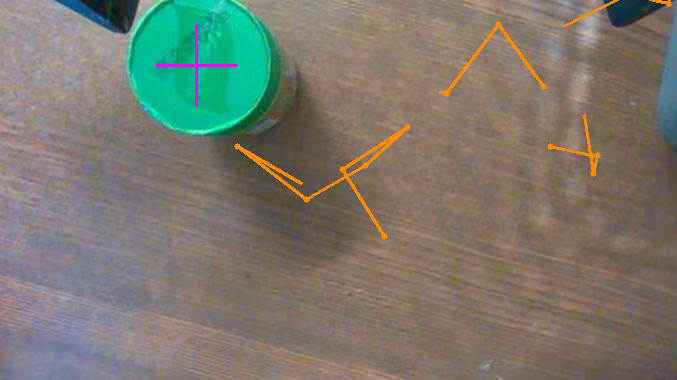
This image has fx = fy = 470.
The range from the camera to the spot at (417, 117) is 29.9 centimetres.
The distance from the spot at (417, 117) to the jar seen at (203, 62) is 13.9 centimetres.
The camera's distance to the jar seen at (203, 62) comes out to 21.8 centimetres.
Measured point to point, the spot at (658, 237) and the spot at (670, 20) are 14.2 centimetres apart.
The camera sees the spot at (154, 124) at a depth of 30.8 centimetres.
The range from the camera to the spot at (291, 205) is 31.0 centimetres.
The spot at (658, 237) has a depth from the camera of 30.1 centimetres.
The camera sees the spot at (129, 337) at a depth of 32.8 centimetres.
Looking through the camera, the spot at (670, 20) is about 28.1 centimetres away.
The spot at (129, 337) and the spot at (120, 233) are 7.1 centimetres apart.
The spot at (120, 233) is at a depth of 31.8 centimetres.
